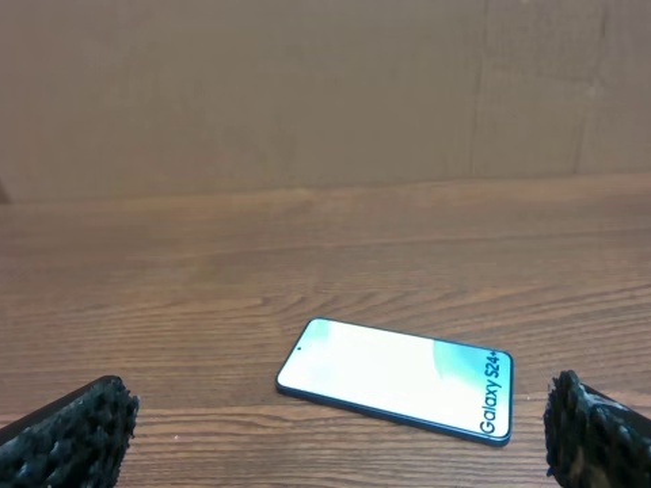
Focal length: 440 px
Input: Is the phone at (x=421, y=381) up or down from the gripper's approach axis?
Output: In the gripper frame, pointing straight at the phone at (x=421, y=381) requires the gripper to move down.
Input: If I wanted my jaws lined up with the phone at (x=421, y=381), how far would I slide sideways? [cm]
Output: With respect to the gripper tips, the lateral displacement of the phone at (x=421, y=381) is 5.2 cm to the right.
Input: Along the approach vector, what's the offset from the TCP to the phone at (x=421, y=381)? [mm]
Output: Measured along the approach axis, the fingertips are short of the phone at (x=421, y=381) by 157 mm.
